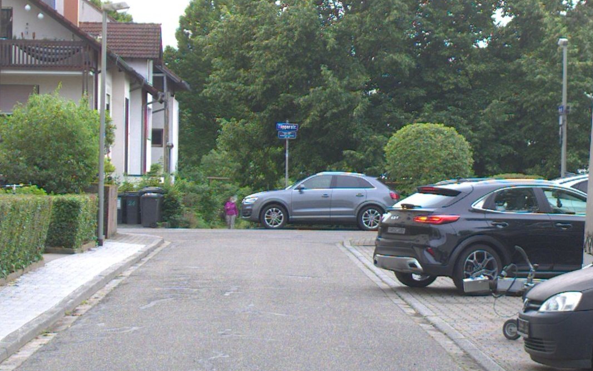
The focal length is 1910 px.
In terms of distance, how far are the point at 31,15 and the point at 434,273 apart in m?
45.7

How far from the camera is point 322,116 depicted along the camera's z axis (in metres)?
53.6

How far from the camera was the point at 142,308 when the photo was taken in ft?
69.2

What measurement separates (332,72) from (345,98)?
1.58 metres

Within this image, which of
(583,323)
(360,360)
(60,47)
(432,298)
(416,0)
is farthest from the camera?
(60,47)

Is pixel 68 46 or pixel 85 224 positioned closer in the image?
pixel 85 224

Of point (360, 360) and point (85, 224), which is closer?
point (360, 360)

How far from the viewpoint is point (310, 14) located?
5293cm

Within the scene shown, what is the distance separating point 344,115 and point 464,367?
128 ft

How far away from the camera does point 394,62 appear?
54.7 m

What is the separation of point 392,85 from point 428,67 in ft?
9.06

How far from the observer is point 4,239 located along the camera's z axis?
2093 cm

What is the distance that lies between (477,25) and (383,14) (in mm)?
4006

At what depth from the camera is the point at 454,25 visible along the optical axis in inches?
2179

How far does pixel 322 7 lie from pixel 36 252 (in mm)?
29685

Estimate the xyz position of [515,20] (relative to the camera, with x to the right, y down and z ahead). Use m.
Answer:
(6.71, -5.03, 58.61)

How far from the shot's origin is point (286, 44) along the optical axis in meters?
54.0

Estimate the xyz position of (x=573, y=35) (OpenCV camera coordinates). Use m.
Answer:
(7.68, -4.11, 52.99)

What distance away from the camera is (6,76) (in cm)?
6850

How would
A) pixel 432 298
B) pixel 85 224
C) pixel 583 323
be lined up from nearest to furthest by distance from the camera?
pixel 583 323 → pixel 432 298 → pixel 85 224

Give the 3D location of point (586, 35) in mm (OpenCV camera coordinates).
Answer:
(8080, -4136, 53344)

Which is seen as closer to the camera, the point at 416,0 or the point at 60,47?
the point at 416,0

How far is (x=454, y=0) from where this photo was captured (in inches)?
2200
